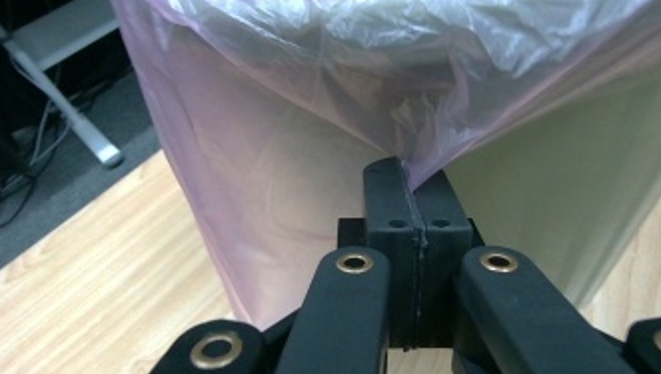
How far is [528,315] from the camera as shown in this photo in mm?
61

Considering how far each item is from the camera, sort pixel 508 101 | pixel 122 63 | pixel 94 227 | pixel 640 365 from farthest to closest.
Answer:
pixel 122 63, pixel 94 227, pixel 508 101, pixel 640 365

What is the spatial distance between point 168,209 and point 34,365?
130mm

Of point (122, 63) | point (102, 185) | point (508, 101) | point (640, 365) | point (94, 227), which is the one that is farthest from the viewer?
point (122, 63)

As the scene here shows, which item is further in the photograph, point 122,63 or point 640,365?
point 122,63

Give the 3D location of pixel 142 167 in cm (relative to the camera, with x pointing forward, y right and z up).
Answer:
(39.9, -16.6, 1.8)

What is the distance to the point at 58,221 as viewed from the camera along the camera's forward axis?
1.44 m

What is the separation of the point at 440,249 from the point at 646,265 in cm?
20.9

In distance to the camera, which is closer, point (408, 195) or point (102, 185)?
point (408, 195)

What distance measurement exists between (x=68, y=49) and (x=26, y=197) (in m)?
0.55

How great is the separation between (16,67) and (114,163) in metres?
0.50

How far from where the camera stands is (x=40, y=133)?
1757 mm

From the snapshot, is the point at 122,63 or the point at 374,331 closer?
the point at 374,331

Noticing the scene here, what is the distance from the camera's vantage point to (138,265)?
0.32 m

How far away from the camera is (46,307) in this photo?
0.32m

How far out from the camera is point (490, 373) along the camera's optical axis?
7.2 cm

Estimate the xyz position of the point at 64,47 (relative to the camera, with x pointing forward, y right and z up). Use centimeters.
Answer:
(164.3, -95.4, 50.6)

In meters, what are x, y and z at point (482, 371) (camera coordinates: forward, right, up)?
(0.074, 0.027, -0.032)

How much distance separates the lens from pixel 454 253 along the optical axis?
83 mm

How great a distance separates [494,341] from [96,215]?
37.4 centimetres

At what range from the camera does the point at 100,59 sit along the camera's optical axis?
1961 millimetres

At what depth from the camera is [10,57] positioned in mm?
1583

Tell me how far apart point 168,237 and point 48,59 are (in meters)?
1.63
